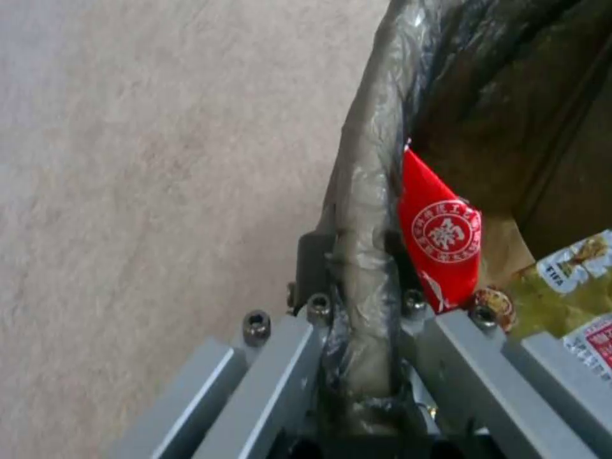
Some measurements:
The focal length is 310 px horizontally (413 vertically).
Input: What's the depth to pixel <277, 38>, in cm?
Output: It's 42.7 centimeters away.
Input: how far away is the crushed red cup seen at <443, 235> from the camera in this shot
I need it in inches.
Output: That's 7.4 inches.
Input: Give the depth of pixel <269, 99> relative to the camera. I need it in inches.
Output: 15.8 inches or so.
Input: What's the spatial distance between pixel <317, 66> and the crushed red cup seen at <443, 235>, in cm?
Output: ~29.3 centimeters
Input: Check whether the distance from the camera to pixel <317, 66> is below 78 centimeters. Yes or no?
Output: Yes.
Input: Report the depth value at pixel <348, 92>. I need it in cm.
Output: It's about 41.1 centimeters away.
